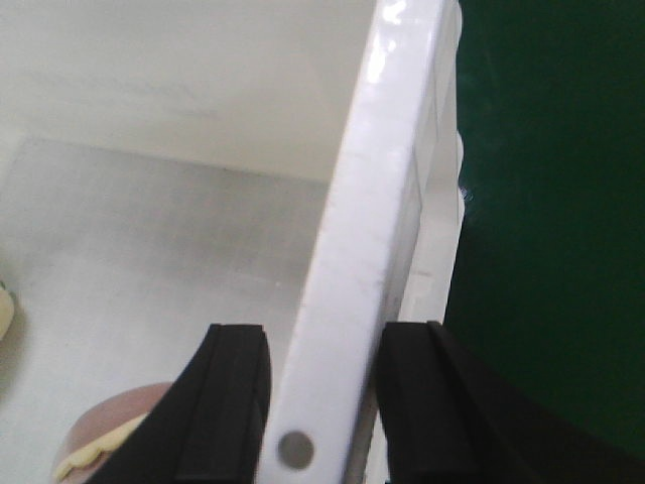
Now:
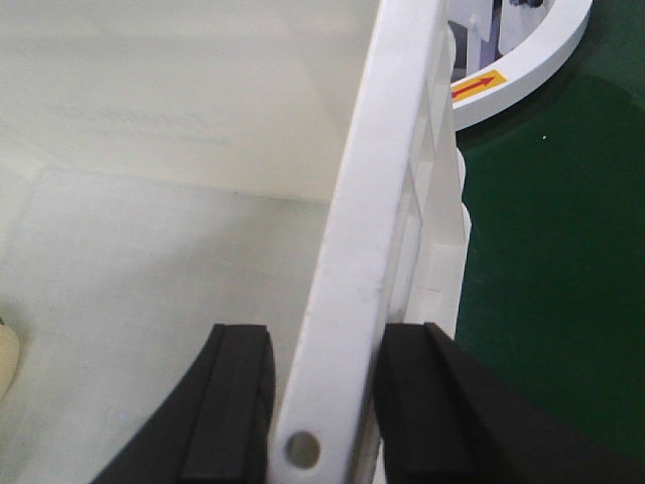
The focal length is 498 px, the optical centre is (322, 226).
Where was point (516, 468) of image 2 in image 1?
on the gripper
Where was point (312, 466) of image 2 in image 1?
moved
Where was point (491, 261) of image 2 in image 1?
[506, 126]
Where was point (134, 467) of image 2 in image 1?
on the gripper
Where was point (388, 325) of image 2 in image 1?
on the gripper
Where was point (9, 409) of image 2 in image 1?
out of view
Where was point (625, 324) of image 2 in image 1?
out of view
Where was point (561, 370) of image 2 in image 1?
[584, 264]
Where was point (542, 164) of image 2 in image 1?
out of view
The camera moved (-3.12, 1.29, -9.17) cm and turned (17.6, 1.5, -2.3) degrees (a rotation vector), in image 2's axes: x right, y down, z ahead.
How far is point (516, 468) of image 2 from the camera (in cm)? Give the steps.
Match in image 1: it moves with the camera, so can't triangulate
Depth: about 6.1 cm
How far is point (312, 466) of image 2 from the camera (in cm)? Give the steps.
Match in image 1: it moved, so can't triangulate
Depth: about 8.5 cm
